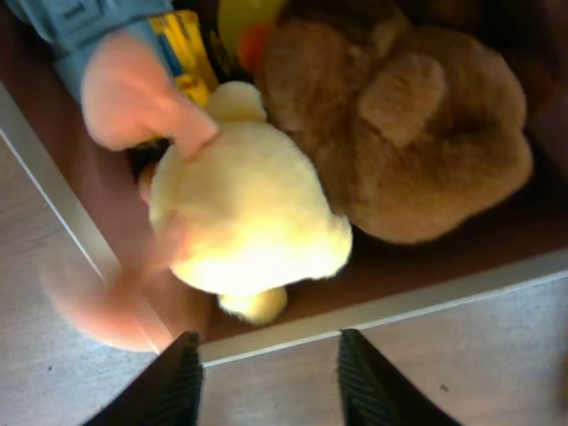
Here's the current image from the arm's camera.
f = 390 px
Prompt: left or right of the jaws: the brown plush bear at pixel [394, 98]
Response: Should be right.

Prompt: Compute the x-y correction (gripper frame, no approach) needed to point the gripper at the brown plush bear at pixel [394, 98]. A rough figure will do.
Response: Move 2 in right and 2 in up.

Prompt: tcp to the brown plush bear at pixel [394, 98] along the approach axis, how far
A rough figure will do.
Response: Looks like 2 in.

